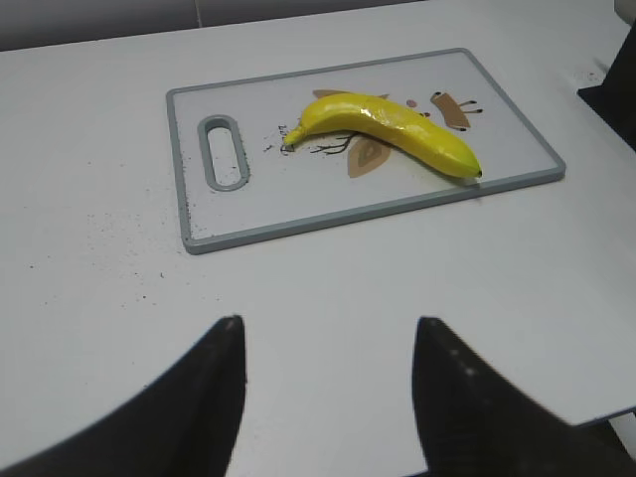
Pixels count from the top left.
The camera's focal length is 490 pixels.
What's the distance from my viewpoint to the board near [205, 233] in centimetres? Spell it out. Forty-two centimetres
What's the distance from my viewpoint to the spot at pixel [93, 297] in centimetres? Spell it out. Thirty-nine centimetres
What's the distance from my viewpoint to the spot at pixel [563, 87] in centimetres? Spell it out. Fifty-five centimetres
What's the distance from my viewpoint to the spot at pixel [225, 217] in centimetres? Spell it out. Forty-four centimetres
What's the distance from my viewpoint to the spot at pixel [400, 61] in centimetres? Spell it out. Fifty-eight centimetres
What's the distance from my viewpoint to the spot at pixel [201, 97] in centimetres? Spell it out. Fifty-five centimetres
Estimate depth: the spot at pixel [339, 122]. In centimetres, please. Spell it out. Forty-eight centimetres
